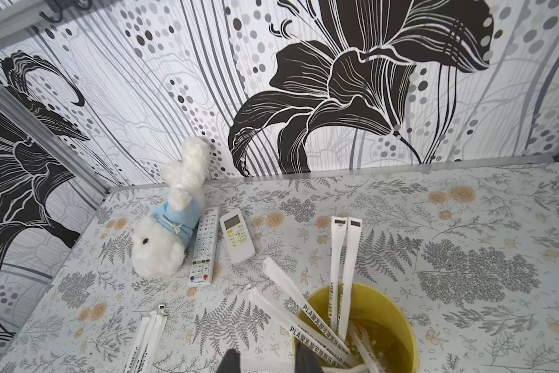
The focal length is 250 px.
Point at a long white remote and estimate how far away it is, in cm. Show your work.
Position in the image: (206, 238)
Endpoints: (199, 285), (209, 208)
Apparent size = sqrt((209 - 199)^2 + (285 - 208)^2) = 78 px
Real size: about 17.5 cm
Distance = focal length * real size / apparent size = 250 * 17.5 / 78 = 56.1 cm
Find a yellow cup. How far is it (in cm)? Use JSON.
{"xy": [372, 307], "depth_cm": 28.4}
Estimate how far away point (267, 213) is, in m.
0.57
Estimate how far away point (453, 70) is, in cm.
40.0
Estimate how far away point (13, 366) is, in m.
0.54
